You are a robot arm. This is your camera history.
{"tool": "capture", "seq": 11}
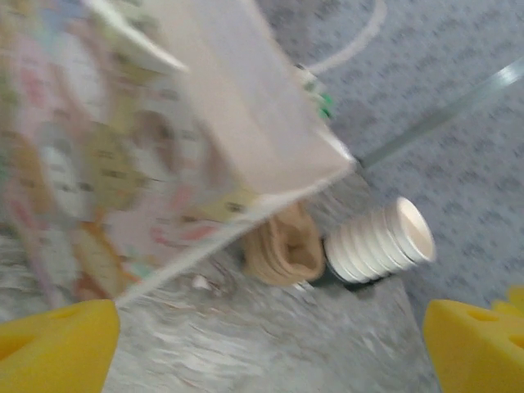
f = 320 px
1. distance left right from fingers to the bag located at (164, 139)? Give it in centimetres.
left by 4.9 centimetres
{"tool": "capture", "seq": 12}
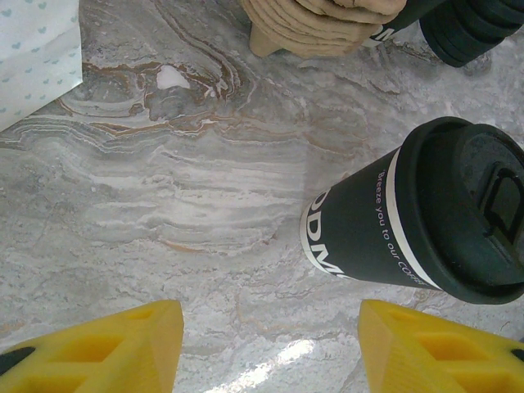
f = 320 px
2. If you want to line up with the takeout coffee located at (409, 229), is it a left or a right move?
right
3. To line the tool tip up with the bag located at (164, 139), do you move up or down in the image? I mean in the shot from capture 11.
up
